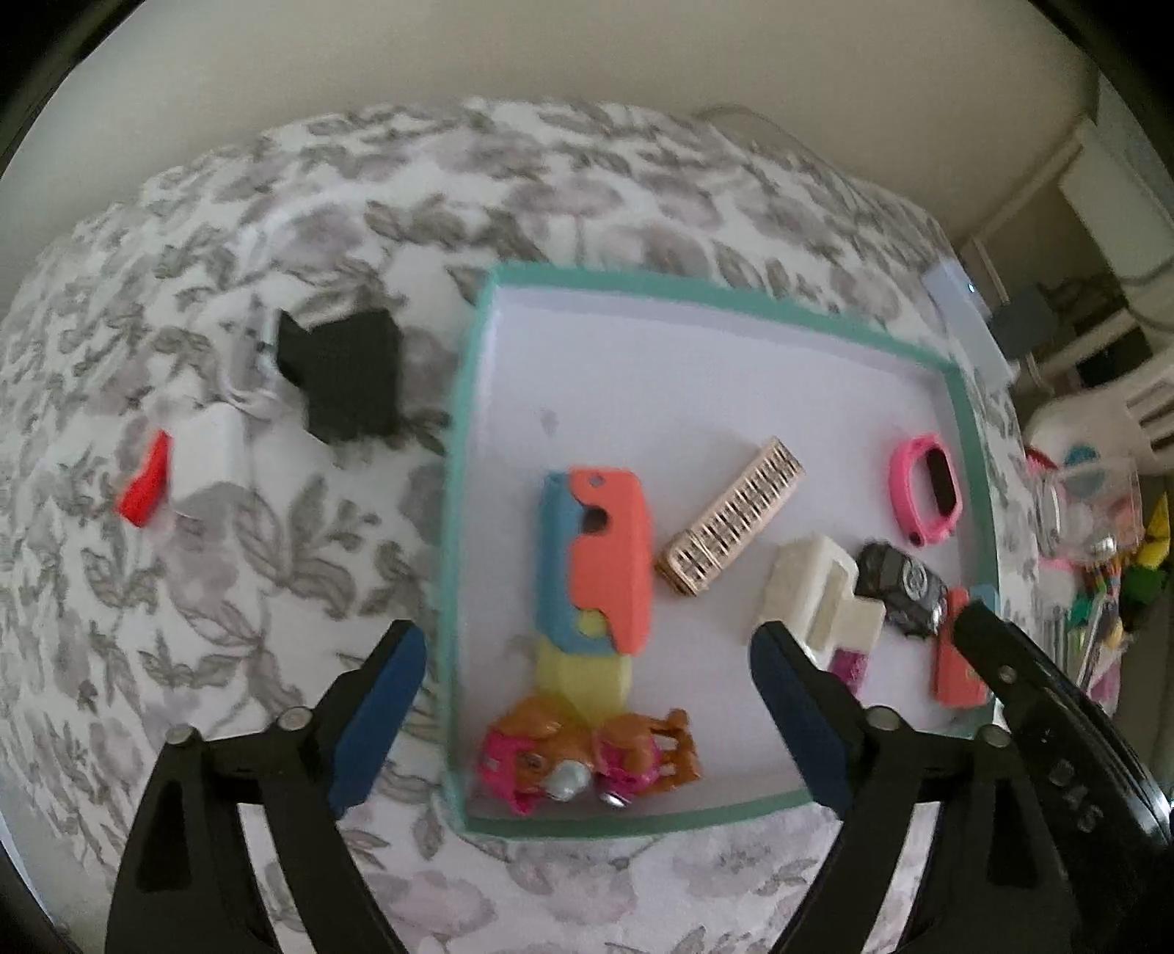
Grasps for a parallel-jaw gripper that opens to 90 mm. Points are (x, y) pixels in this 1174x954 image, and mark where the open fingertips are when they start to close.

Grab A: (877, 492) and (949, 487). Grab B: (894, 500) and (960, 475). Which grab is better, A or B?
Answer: A

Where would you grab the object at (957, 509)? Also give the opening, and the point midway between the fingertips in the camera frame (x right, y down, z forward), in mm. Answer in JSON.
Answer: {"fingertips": [[911, 424], [947, 550]], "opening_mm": 81, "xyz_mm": [211, -11, 216]}

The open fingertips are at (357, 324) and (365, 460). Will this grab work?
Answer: Yes

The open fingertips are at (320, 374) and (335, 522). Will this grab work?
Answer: No

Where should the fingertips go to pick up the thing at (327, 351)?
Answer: [[298, 401], [423, 373]]

